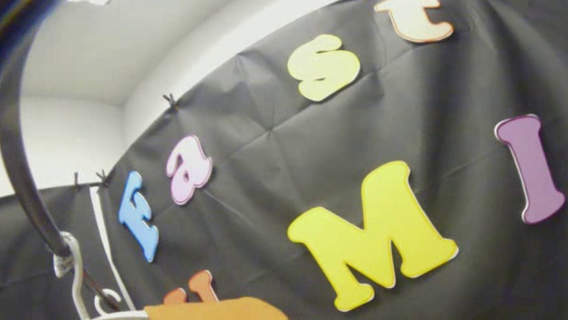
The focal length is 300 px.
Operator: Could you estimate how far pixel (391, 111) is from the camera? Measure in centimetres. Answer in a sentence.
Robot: From the lens, pixel (391, 111) is about 71.9 centimetres away.
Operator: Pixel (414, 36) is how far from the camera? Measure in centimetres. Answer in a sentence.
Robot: The camera sees pixel (414, 36) at a depth of 74.9 centimetres.
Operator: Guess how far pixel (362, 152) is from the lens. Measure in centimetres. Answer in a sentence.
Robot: Relative to the camera, pixel (362, 152) sits at a depth of 71.6 centimetres.
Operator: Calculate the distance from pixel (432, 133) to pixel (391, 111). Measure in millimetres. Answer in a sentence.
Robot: The distance from pixel (432, 133) to pixel (391, 111) is 129 millimetres.
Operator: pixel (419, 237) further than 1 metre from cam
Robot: no
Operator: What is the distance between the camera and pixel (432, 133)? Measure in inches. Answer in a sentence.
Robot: In camera coordinates, pixel (432, 133) has a depth of 25.4 inches.
